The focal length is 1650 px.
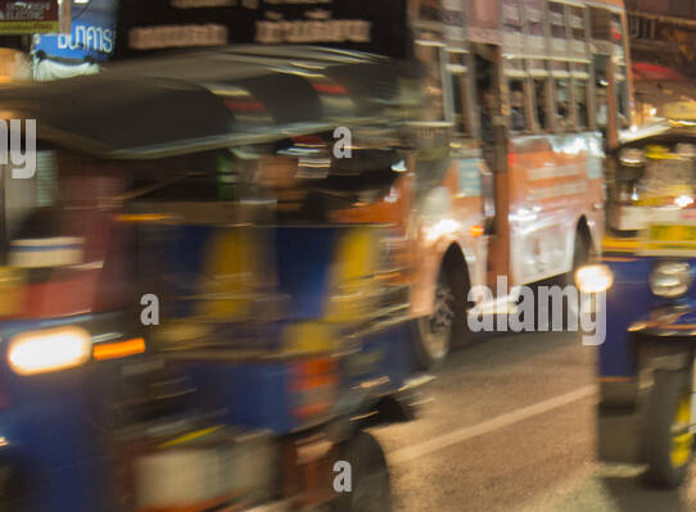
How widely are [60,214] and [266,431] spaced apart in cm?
134

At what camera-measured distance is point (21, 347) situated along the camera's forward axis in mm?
6259

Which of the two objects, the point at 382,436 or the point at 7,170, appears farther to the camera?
the point at 382,436

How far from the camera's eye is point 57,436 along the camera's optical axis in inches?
252

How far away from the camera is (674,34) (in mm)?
43002

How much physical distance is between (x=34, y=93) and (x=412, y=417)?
8.92 feet

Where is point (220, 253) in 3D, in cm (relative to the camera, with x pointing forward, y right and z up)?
(748, -56, 1)

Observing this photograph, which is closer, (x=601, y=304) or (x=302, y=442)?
(x=302, y=442)

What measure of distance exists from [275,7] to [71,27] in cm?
888

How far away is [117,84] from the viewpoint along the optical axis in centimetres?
693

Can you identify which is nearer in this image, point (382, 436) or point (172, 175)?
point (172, 175)

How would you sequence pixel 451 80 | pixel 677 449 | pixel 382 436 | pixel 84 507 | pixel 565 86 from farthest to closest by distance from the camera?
1. pixel 565 86
2. pixel 451 80
3. pixel 382 436
4. pixel 677 449
5. pixel 84 507

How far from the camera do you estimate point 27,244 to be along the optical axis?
648 cm

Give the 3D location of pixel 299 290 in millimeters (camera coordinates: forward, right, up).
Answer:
(7953, -227, -167)

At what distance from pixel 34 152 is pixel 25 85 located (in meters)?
0.31

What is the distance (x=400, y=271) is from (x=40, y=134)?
2.59 m

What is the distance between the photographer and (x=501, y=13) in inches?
634

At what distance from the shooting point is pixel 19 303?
6.37 metres

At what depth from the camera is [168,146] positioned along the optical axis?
6.66 metres

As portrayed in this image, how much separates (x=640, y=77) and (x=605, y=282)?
25995 millimetres

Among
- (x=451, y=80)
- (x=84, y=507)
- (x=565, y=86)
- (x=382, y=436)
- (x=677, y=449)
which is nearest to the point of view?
(x=84, y=507)

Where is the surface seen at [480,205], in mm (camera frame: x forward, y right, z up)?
(15670, 1261, 478)

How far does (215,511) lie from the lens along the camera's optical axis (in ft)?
22.9
